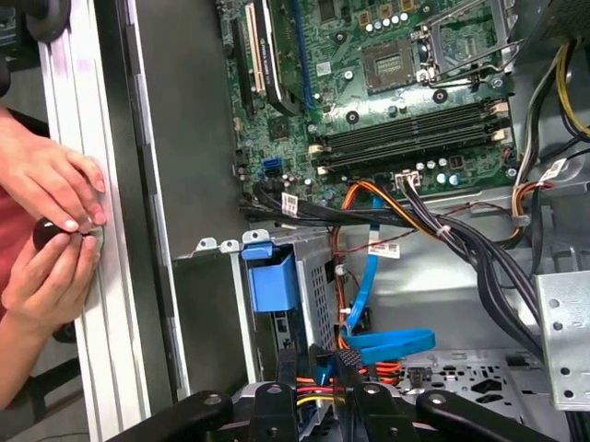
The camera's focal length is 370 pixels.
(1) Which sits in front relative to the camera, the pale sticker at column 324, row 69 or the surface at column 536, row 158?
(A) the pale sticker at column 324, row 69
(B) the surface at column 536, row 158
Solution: (B) the surface at column 536, row 158
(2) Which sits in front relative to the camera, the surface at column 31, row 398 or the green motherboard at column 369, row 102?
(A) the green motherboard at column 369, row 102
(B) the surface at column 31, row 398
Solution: (A) the green motherboard at column 369, row 102
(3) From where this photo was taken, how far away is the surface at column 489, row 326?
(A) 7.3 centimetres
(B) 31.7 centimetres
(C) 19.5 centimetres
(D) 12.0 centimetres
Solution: (B) 31.7 centimetres
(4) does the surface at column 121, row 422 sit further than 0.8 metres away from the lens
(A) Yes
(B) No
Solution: (B) No
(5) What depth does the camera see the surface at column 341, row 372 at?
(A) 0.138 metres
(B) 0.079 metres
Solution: (A) 0.138 metres
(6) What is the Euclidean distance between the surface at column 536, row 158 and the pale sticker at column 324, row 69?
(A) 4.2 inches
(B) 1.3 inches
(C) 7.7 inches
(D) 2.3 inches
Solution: (C) 7.7 inches
